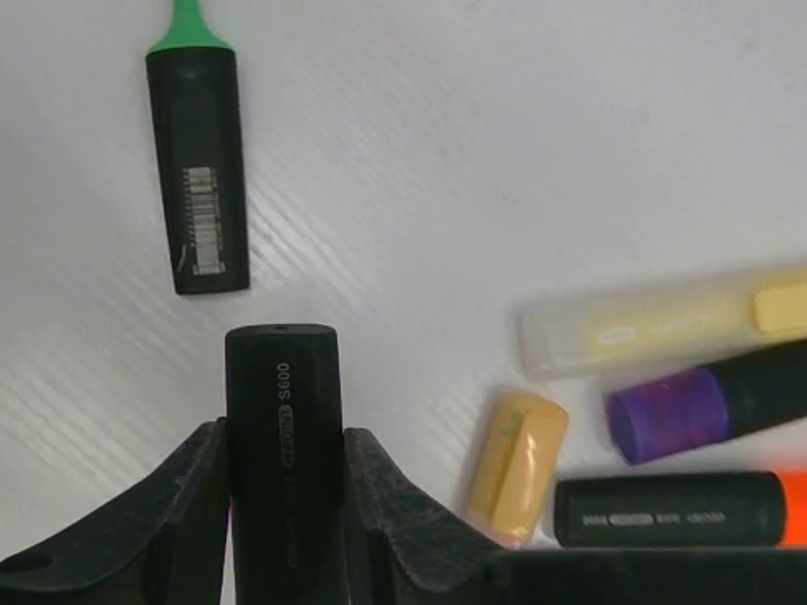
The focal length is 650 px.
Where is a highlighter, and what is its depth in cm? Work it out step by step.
Pixel: (579, 334)
Endpoints: (675, 284), (685, 358)
Apparent size = sqrt((685 - 675)^2 + (358 - 284)^2) = 75 px
True size: about 2.5 cm
Depth = focal length * true size / apparent size = 650 * 2.5 / 75 = 21.7 cm
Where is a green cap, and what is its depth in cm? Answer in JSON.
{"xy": [189, 32], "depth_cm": 19.1}
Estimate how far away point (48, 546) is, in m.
0.081
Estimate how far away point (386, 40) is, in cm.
20.7
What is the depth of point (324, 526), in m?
0.142
